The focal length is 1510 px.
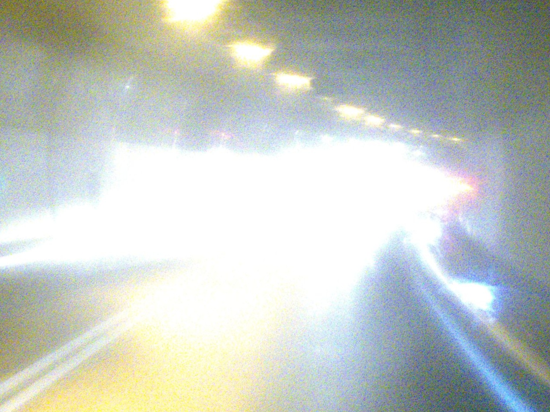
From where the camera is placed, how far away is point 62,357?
12.6 m

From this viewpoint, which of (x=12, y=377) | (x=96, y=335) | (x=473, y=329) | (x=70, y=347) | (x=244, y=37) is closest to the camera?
(x=12, y=377)

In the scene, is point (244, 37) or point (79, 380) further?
point (244, 37)

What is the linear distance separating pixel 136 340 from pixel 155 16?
19850 mm

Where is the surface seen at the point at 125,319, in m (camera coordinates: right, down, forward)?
(-1.63, 1.22, 16.42)

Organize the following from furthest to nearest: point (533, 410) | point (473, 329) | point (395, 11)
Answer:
1. point (395, 11)
2. point (473, 329)
3. point (533, 410)

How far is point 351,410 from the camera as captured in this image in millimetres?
10048

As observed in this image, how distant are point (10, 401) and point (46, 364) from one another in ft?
6.44

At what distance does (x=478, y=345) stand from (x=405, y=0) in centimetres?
1638

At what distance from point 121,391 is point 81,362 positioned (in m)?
2.01

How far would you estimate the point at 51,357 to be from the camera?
12.6 meters

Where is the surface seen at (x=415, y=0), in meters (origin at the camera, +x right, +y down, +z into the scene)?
(2.74, -4.00, 29.44)

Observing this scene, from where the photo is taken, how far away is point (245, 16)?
31.6 metres

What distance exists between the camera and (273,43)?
38368 mm

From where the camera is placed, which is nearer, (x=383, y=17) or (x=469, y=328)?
(x=469, y=328)

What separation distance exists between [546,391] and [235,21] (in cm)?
2169

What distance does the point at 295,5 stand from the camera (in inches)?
1202

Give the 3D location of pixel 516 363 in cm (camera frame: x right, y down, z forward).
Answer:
(185, 120, 1153)

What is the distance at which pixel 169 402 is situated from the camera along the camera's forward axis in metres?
10.1

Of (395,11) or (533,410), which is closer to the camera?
(533,410)

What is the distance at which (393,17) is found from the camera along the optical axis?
107 feet

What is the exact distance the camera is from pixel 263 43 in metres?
38.4

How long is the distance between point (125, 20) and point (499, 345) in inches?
790
